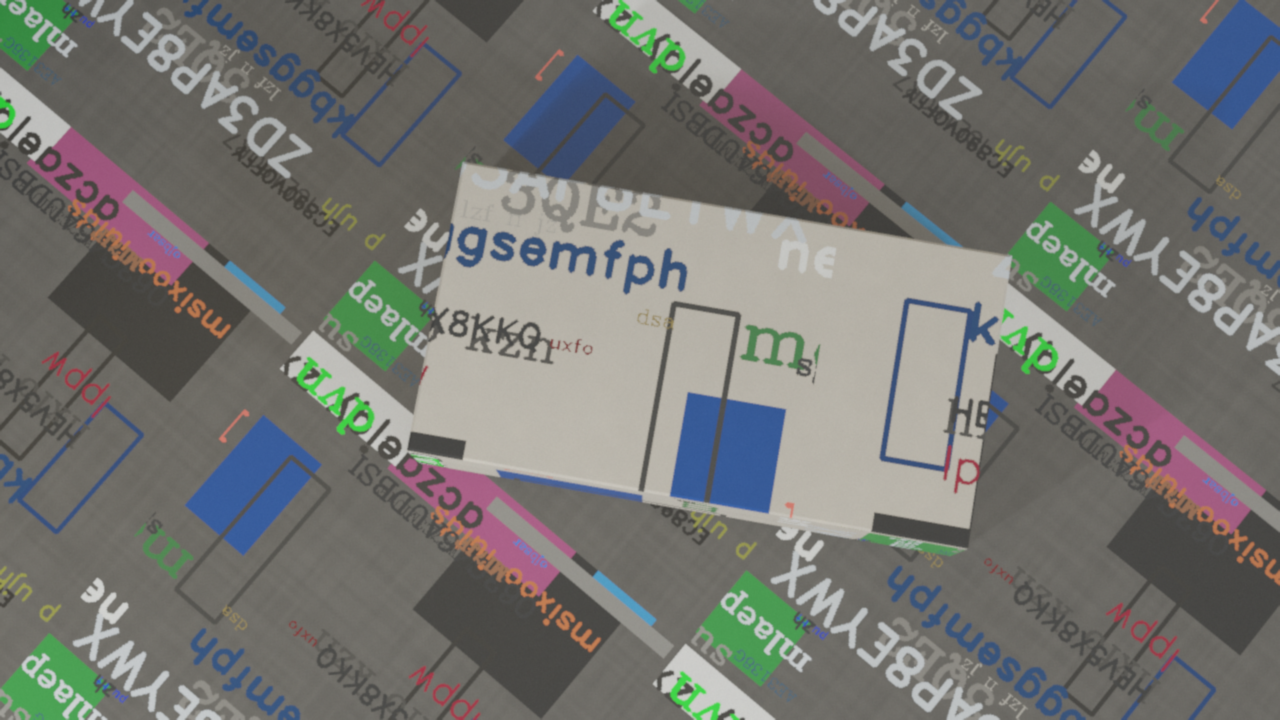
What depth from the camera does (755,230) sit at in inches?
24.70

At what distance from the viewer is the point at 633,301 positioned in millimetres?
624

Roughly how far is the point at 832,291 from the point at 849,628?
0.108 metres

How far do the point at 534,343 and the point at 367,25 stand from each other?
0.435 ft

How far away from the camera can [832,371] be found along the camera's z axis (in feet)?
2.036

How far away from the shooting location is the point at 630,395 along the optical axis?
619 millimetres

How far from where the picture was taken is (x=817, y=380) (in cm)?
62.0

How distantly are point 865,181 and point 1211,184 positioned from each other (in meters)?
0.114

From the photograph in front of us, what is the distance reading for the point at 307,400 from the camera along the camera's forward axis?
2.153 feet

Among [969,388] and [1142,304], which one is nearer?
[969,388]

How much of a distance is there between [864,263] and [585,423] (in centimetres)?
9.9

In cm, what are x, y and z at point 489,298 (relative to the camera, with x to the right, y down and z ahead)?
(-4.6, -1.9, 62.4)

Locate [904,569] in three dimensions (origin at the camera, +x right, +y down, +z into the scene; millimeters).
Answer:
(84, 67, 648)

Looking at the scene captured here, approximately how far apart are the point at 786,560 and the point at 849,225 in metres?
0.111

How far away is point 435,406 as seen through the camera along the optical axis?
61.9cm

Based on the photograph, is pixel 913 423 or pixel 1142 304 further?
pixel 1142 304

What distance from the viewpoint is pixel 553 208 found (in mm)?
628

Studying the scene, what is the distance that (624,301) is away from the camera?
0.624 m

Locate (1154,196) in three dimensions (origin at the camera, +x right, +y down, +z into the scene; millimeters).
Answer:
(169, -54, 667)

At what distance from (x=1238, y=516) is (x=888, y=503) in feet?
0.401
